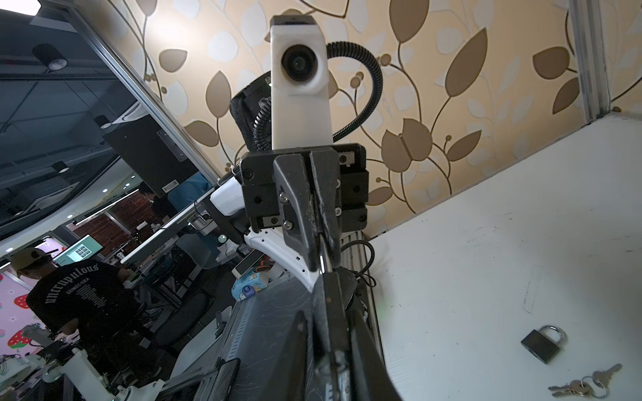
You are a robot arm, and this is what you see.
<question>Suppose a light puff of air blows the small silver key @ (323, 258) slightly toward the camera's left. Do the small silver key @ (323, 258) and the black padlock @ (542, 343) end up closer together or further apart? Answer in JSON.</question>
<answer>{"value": "further apart"}</answer>
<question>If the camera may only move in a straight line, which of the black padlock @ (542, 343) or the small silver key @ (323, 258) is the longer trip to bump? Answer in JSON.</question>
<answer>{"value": "the black padlock"}</answer>
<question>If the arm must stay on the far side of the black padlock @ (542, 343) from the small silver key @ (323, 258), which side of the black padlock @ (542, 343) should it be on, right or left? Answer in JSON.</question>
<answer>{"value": "right"}</answer>
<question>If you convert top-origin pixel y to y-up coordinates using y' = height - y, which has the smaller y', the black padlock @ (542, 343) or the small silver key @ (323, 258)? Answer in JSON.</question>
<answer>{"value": "the black padlock"}</answer>
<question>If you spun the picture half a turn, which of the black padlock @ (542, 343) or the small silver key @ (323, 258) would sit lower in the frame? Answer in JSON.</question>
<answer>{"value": "the small silver key"}</answer>
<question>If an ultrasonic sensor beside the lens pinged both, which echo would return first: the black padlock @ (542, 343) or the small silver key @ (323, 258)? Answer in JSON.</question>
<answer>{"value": "the small silver key"}</answer>
